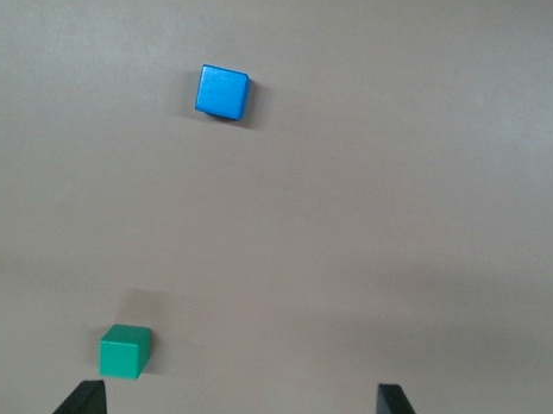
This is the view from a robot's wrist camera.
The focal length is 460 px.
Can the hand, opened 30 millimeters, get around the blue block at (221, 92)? No
